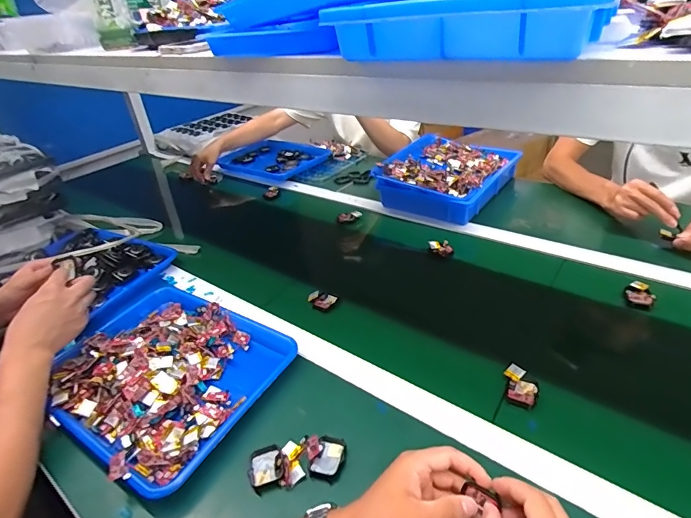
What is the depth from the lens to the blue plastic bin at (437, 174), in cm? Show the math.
Edge pixels: (375, 166), (499, 190)
True size across the line of sight ~ 32.5 cm
Apparent size = sqrt((499 - 375)**2 + (190 - 166)**2) = 126 px
Focal length ~ 410 px
Distance from the camera = focal length * true size / apparent size = 410 * 32.5 / 126 = 105.8 cm
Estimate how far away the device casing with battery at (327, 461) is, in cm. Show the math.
Edge pixels: (333, 437), (322, 479)
True size across the line of sight ~ 5.0 cm
Apparent size = sqrt((333 - 322)**2 + (479 - 437)**2) = 43 px
Distance from the camera = focal length * true size / apparent size = 410 * 5.0 / 43 = 47.7 cm
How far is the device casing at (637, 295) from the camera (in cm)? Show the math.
Edge pixels: (622, 295), (655, 295)
True size across the line of sight ~ 5.2 cm
Apparent size = 655 - 622 = 33 px
Distance from the camera = focal length * true size / apparent size = 410 * 5.2 / 33 = 64.6 cm
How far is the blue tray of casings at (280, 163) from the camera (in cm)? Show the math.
Edge pixels: (215, 164), (331, 152)
True size across the line of sight ~ 38.7 cm
Apparent size = sqrt((331 - 215)**2 + (164 - 152)**2) = 117 px
Distance from the camera = focal length * true size / apparent size = 410 * 38.7 / 117 = 135.6 cm
